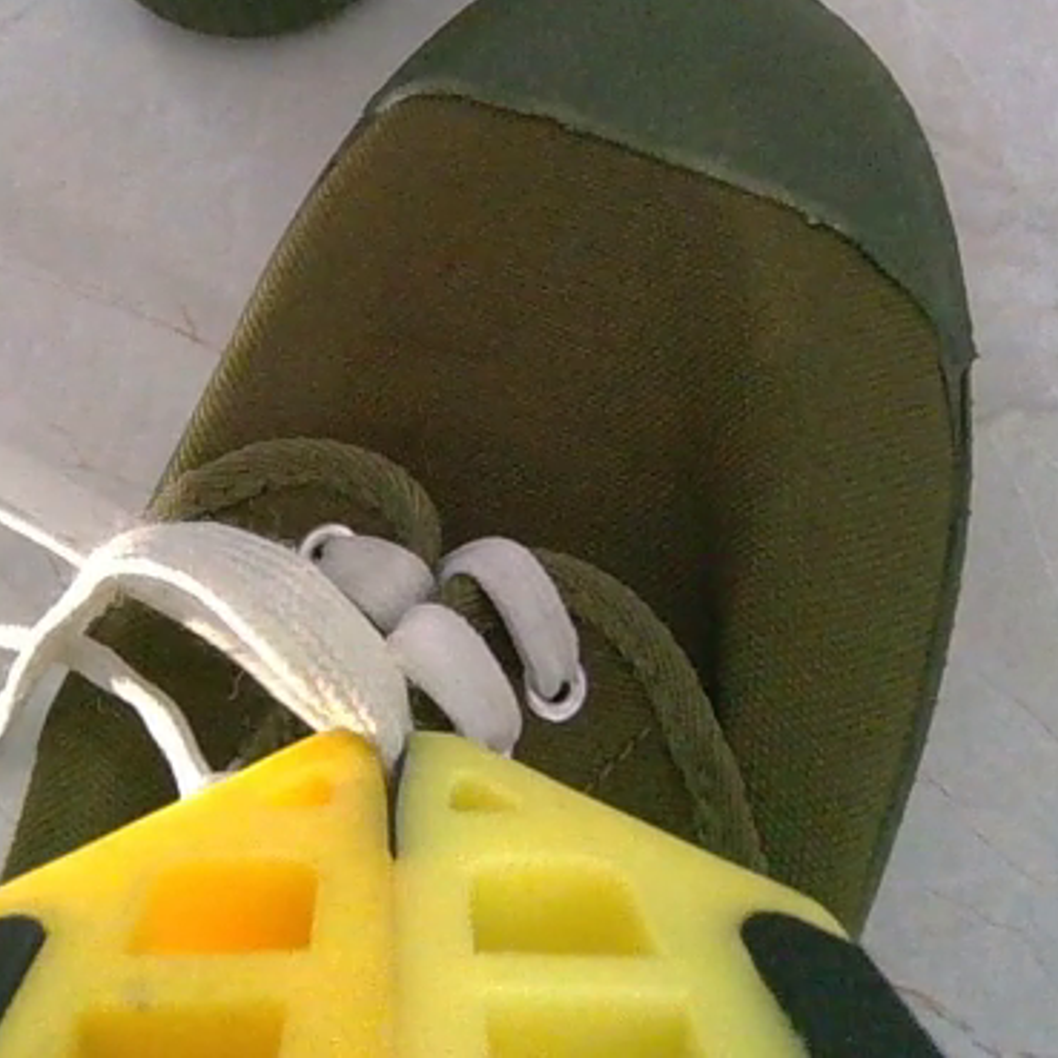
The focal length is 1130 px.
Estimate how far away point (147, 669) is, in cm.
13.5
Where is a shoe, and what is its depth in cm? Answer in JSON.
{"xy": [612, 305], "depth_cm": 14.7}
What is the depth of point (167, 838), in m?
0.073
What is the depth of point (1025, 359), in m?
0.175
